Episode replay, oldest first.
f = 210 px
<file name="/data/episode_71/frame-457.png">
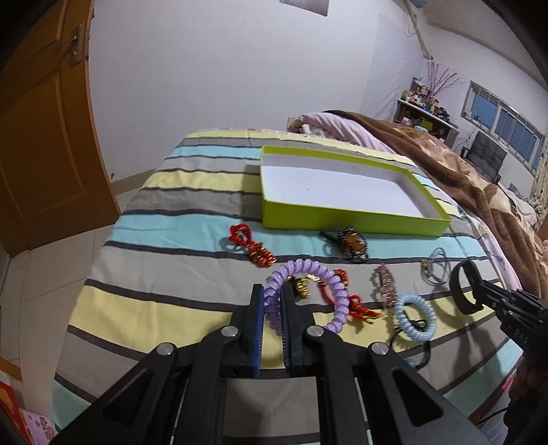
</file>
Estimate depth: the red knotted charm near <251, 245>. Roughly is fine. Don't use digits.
Nineteen centimetres.
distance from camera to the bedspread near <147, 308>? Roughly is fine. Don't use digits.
Fourteen centimetres.
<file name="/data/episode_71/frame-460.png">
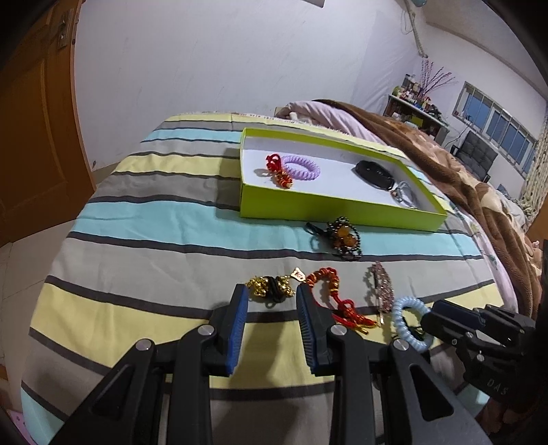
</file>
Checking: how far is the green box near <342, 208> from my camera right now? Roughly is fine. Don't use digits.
Nineteen centimetres.
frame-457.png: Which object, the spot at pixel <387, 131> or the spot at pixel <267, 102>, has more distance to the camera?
The spot at pixel <267, 102>.
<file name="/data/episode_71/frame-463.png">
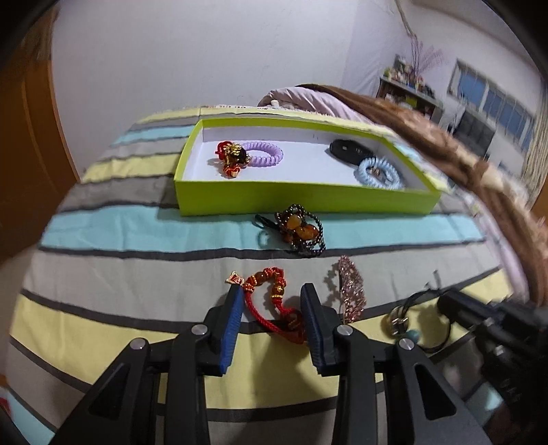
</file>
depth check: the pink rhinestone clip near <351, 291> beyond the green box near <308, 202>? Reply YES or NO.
NO.
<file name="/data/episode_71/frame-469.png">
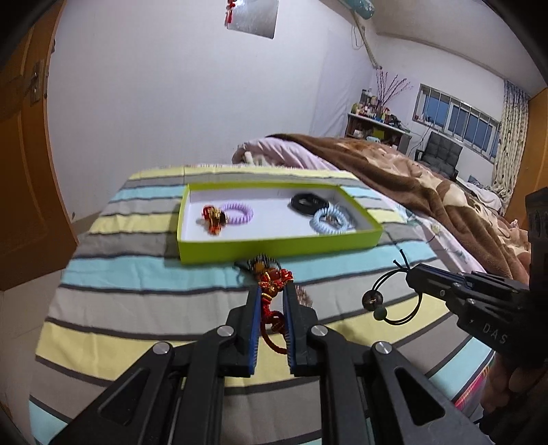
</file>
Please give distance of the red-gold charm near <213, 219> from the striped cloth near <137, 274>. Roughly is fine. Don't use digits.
Twelve centimetres.
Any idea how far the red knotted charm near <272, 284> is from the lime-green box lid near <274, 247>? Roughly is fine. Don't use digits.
Eleven centimetres.
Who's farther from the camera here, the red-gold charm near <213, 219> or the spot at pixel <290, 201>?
The spot at pixel <290, 201>.
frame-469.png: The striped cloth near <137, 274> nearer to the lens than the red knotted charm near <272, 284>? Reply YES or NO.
NO.
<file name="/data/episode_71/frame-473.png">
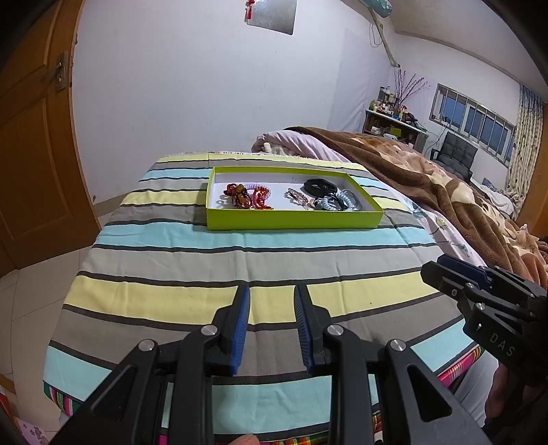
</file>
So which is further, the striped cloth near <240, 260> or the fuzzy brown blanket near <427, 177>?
The fuzzy brown blanket.
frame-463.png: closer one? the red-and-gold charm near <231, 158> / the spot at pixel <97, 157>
The red-and-gold charm near <231, 158>.
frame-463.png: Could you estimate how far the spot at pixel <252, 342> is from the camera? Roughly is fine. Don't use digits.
Eleven centimetres.
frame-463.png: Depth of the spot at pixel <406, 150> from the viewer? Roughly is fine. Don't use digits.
Thirty-four centimetres.
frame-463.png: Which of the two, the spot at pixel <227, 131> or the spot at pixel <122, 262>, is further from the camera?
The spot at pixel <227, 131>.
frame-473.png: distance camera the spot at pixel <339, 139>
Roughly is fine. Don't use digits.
Eighty centimetres.
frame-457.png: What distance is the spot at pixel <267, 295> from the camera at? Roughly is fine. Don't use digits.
Thirteen centimetres.
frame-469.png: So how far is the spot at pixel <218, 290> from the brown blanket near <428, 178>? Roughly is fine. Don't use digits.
One hundred fourteen centimetres.
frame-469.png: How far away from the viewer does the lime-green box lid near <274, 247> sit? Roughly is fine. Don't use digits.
Twenty-four centimetres.
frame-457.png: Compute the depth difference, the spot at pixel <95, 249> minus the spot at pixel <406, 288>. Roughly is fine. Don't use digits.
Fifty-six centimetres.
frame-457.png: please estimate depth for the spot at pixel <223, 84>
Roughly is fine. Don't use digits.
Ninety-eight centimetres.
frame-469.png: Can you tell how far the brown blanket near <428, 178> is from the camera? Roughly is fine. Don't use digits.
Eighty-four centimetres.
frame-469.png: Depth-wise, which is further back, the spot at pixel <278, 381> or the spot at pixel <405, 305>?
The spot at pixel <405, 305>.
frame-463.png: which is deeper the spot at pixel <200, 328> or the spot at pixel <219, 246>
The spot at pixel <219, 246>.
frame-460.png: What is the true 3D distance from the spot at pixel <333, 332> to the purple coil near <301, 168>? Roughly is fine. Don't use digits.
Twenty-three centimetres.
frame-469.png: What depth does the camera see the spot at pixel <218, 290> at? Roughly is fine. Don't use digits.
Twenty centimetres.
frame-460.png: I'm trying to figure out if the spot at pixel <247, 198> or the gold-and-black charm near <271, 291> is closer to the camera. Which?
The gold-and-black charm near <271, 291>.
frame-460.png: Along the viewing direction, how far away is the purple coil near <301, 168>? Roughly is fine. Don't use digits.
Twenty-six centimetres.
